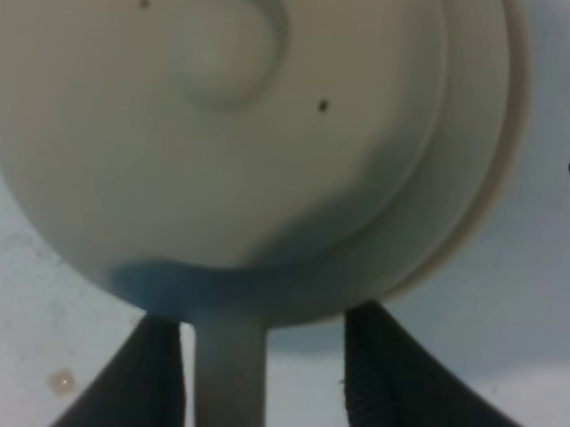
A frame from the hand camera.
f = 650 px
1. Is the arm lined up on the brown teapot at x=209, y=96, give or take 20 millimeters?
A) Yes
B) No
B
